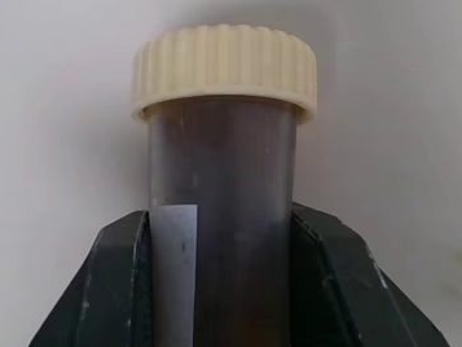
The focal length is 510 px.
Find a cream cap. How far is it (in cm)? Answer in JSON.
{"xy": [221, 60], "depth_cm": 7.9}
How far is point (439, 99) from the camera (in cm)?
10.6
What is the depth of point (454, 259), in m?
0.101
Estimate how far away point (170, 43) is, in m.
0.083
